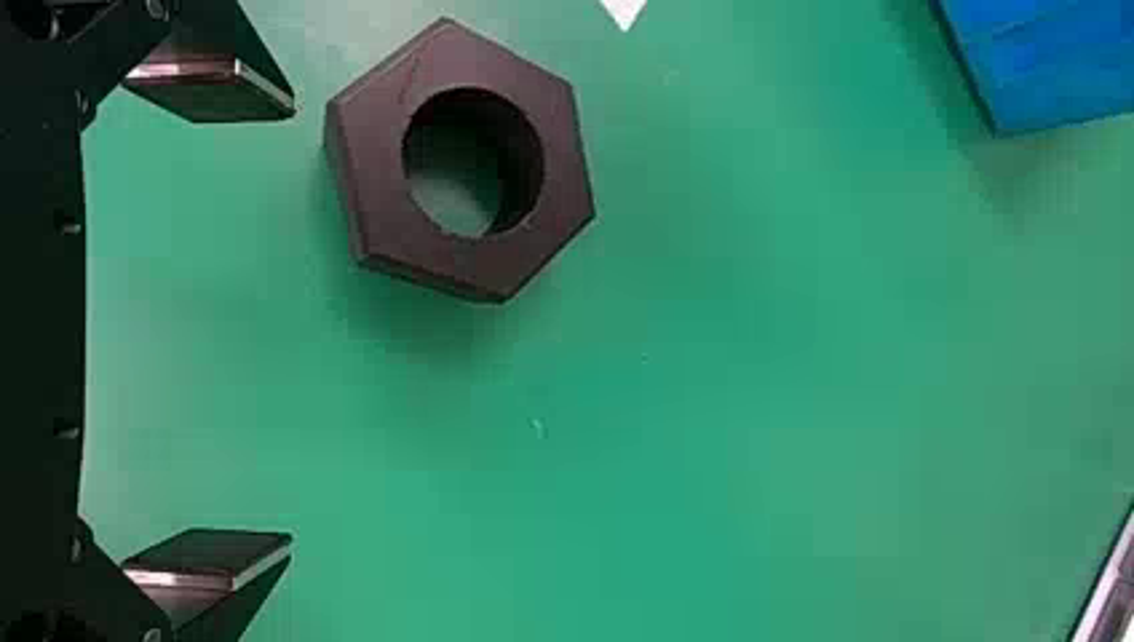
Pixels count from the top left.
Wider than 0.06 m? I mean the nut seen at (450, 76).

Yes.

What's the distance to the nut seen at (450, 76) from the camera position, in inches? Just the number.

7.7

